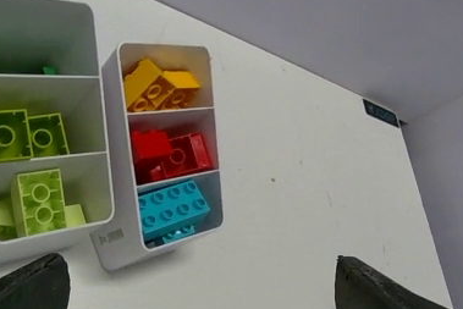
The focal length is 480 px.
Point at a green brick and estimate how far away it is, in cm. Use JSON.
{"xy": [48, 133], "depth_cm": 33.7}
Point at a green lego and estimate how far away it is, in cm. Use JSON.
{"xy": [1, 128], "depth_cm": 30.4}
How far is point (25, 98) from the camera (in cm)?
33.5
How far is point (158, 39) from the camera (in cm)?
57.5
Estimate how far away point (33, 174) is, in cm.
33.5
